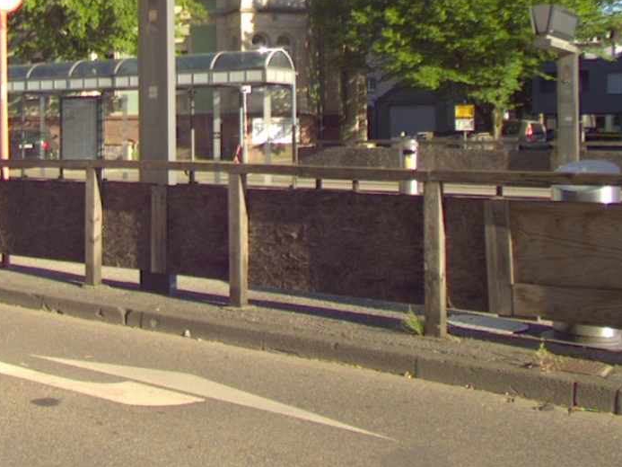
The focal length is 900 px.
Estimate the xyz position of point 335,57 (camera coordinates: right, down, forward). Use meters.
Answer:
(0.87, -6.16, 33.07)

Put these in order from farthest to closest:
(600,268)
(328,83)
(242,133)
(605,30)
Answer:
1. (328,83)
2. (605,30)
3. (242,133)
4. (600,268)

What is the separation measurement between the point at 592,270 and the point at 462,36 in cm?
2844

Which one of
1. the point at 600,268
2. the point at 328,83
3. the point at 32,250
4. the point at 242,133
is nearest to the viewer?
the point at 600,268

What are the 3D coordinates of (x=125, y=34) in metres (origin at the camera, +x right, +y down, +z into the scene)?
(-6.11, -6.44, 29.30)

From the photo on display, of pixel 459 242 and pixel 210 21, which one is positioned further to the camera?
pixel 210 21

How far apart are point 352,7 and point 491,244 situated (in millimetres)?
27216

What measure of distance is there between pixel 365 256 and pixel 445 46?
2823 cm

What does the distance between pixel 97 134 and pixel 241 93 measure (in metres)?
4.24

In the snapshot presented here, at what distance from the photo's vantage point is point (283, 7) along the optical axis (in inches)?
1365

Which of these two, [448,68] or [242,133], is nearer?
[242,133]

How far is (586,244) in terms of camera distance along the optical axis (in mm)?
5556

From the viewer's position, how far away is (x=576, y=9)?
30672 millimetres

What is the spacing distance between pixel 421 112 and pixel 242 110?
3320 cm

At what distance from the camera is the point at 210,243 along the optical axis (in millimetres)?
6757

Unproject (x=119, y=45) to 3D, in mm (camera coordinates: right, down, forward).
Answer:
(-6304, -6081, 29323)

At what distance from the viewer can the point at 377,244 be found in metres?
6.13

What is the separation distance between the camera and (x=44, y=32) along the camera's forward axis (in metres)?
30.5

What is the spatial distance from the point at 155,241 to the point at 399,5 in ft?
84.2

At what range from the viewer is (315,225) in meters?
6.32

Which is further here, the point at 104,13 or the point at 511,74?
the point at 511,74

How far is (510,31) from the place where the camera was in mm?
33187

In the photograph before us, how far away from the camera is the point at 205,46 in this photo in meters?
35.3
